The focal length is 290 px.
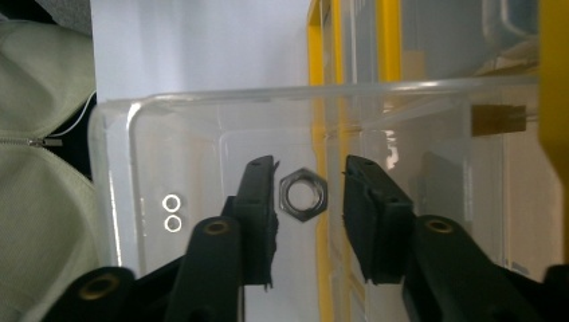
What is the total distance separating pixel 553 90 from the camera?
53mm

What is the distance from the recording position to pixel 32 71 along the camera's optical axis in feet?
1.258

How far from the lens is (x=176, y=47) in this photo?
0.340m

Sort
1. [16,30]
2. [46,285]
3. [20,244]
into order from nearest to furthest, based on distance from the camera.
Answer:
[20,244], [46,285], [16,30]

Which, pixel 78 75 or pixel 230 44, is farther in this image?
pixel 78 75

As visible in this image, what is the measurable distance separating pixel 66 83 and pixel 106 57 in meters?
0.092

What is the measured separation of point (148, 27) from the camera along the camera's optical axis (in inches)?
13.27

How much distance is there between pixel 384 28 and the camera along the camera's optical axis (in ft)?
0.464

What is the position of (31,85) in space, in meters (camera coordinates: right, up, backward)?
(-0.318, 0.095, -0.365)

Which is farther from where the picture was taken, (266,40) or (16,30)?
(16,30)

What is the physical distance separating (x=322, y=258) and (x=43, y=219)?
0.329m

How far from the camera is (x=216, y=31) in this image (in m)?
0.341

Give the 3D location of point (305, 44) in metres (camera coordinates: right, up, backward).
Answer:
(0.025, 0.138, -0.347)

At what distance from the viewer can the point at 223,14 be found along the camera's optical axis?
341mm

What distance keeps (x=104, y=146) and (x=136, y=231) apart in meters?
0.107

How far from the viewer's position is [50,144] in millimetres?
335

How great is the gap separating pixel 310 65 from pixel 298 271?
246 millimetres
